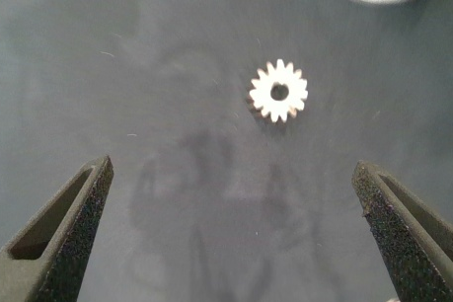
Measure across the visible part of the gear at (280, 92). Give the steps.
Real span ≈ 4.3 cm
Edge pixels: (258, 72), (301, 110)
Span in pixels = sqrt((301 - 258)^2 + (110 - 72)^2) = 57 px
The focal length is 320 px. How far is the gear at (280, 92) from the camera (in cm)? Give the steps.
Depth = focal length * real span / span in pixels = 320 * 4.3 / 57 = 24.1 cm
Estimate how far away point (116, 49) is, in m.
0.25
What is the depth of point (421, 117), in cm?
27.2
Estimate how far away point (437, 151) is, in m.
0.28
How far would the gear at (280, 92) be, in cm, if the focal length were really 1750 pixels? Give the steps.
Depth = focal length * real span / span in pixels = 1750 * 4.3 / 57 = 132.0 cm
